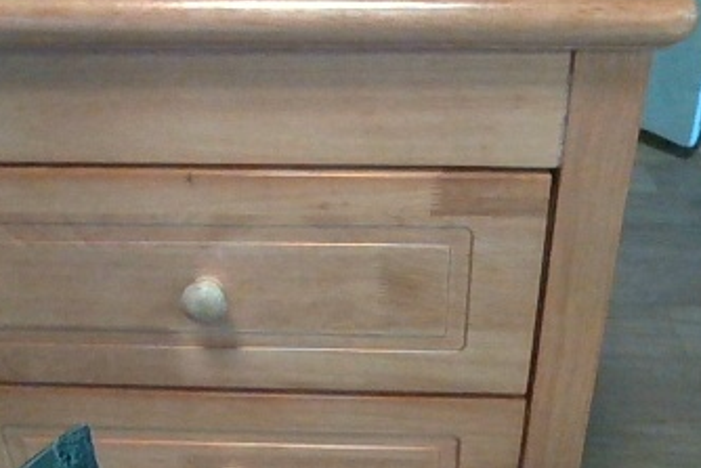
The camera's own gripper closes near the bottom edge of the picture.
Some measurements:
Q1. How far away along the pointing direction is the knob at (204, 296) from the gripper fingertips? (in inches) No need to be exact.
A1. 12

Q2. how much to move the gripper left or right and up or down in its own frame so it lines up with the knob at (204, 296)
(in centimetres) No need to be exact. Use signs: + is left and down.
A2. [9, 18]

